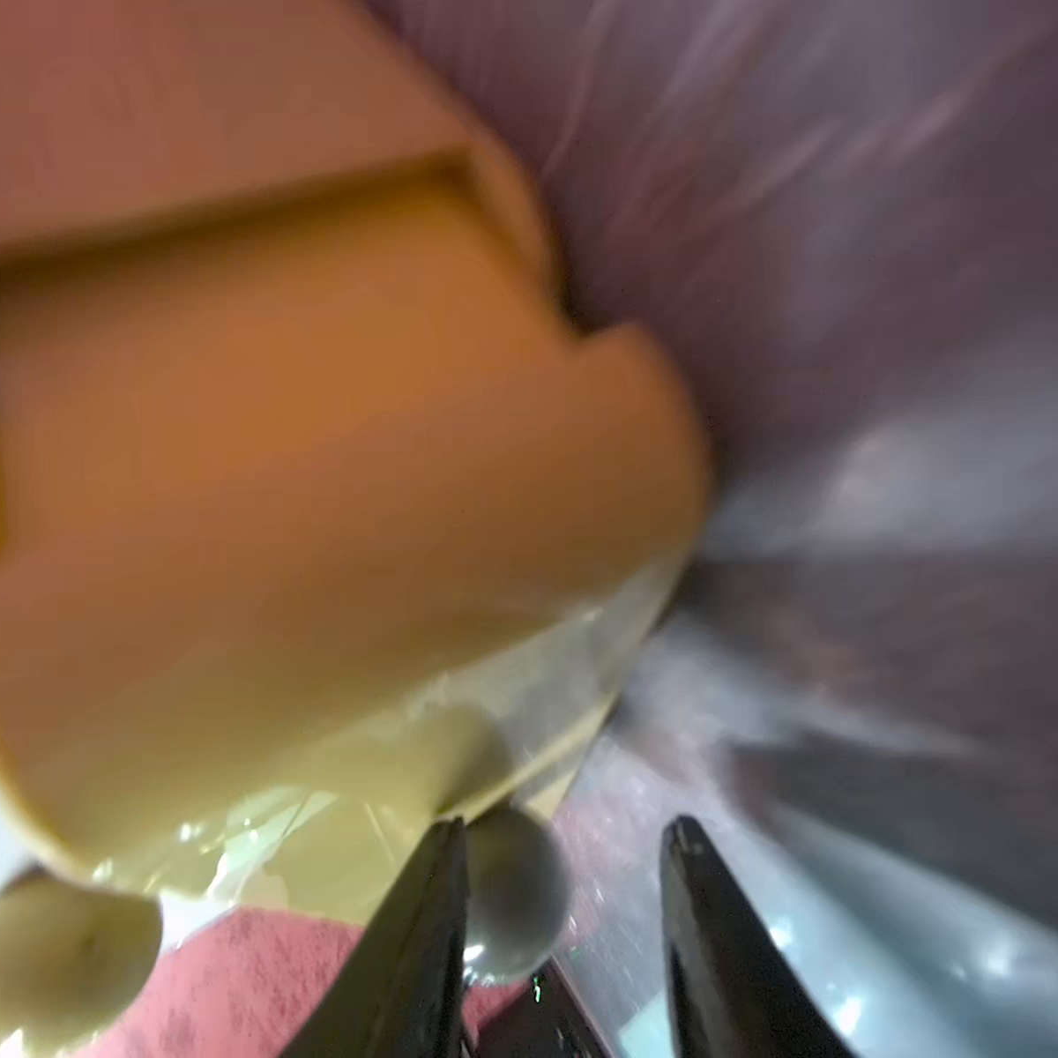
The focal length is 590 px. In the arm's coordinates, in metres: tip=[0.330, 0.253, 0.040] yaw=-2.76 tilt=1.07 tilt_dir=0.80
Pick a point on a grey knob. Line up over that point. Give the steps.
Grey knob: at (515, 892)
Spot straight below the gripper: (557, 856)
Error right in the image ~ 0.000 m
Error up in the image ~ -0.004 m
Image right, in the arm's axes = (cos(yaw), sin(yaw)) = (cos(-2.76), sin(-2.76)) = (-0.928, -0.372)
Image up, in the arm's axes = (-sin(yaw), cos(yaw)) = (0.372, -0.928)
Move = error right * image right + error up * image up = 0.000 * (-0.928, -0.372) + (-0.004) * (0.372, -0.928) = (-0.001, 0.004) m
Target = tip + move = (0.330, 0.253) + (-0.001, 0.004) = (0.329, 0.257) m
Length of the move = sqrt((-0.001)**2 + 0.004**2) = 0.004 m
Already lined up (within 0.02 m)? 0.004 < 0.02, so yes
